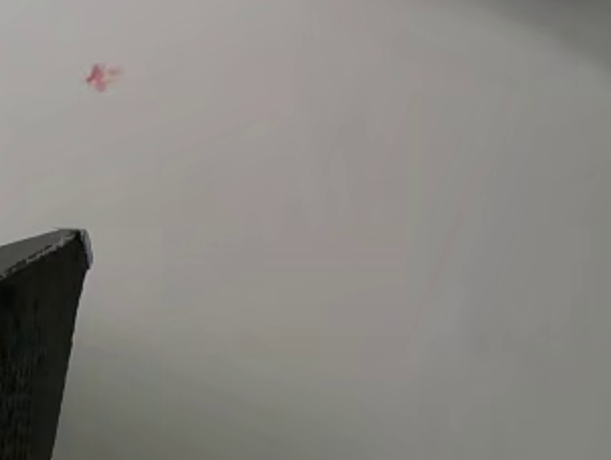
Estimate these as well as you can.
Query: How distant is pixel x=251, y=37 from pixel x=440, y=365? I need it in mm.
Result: Close to 143 mm.
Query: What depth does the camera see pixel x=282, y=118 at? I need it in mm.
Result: Somewhere near 280 mm.
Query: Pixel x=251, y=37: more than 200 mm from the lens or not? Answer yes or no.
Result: yes
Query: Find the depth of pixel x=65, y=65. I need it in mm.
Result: 266 mm or so.
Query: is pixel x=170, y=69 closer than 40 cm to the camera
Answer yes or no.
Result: yes
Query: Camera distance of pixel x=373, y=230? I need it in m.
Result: 0.263 m or so.
